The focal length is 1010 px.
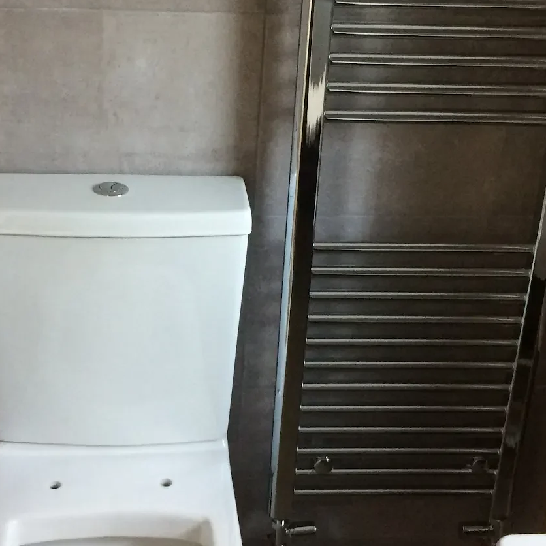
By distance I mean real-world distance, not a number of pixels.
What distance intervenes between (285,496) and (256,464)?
0.40ft

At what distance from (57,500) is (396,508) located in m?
0.77

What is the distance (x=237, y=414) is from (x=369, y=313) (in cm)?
33

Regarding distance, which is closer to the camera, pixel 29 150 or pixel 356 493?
pixel 29 150

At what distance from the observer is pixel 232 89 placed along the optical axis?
1.69 metres

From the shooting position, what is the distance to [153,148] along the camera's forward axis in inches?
67.8

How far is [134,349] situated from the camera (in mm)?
1711

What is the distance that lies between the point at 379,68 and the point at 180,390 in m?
0.65

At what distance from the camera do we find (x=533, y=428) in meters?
2.08

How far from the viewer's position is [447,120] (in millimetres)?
1703

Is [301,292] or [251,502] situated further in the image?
[251,502]

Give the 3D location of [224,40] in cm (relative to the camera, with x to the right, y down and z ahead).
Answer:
(-8, -38, 165)

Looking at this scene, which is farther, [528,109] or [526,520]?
[526,520]

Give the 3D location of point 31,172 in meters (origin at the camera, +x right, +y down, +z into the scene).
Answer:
(-0.42, -0.17, 1.72)

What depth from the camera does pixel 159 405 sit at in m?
1.77

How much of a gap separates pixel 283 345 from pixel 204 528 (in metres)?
0.36

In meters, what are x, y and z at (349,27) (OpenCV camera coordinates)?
(0.12, -0.39, 1.61)

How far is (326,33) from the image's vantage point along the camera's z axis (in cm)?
158

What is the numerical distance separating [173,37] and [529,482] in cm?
117

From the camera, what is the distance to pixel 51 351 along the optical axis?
1.70 m

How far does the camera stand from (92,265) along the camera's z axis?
1.62 metres
